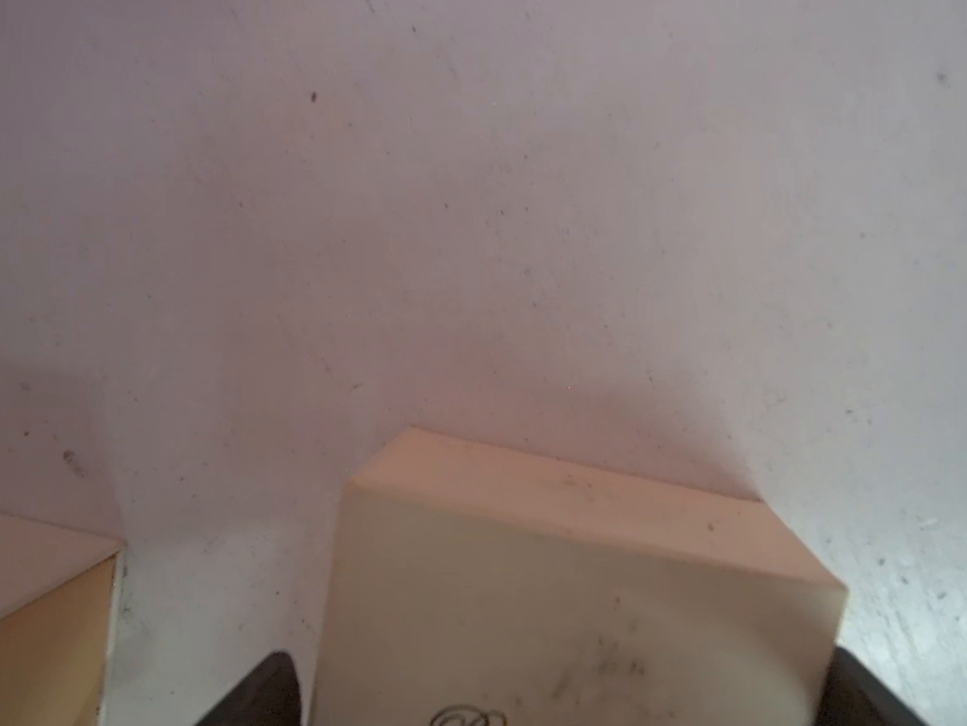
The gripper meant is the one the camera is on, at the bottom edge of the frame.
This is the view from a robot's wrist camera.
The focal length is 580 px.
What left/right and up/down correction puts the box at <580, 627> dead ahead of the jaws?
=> Right 0.5 cm and up 1.6 cm.
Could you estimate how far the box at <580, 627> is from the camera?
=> About 8.7 cm.
